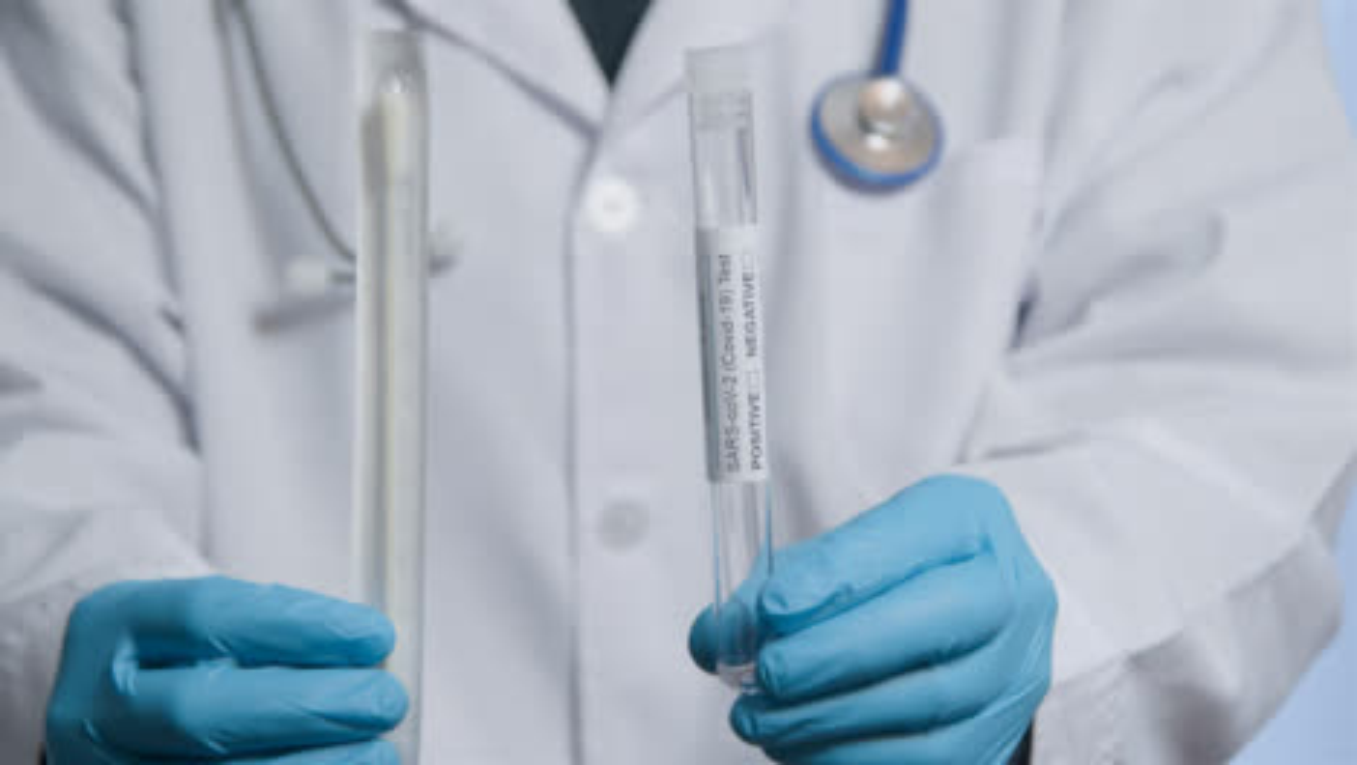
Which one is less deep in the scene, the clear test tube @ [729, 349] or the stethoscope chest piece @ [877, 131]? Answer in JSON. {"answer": "clear test tube"}
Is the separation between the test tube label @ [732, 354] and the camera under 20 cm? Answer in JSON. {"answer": false}
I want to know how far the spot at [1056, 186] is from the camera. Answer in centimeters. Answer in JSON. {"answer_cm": 65.6}
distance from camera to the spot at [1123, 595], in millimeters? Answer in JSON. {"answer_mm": 580}
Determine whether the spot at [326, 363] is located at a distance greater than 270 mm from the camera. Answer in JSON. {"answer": true}
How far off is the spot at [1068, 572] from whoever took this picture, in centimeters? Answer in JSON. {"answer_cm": 58.1}
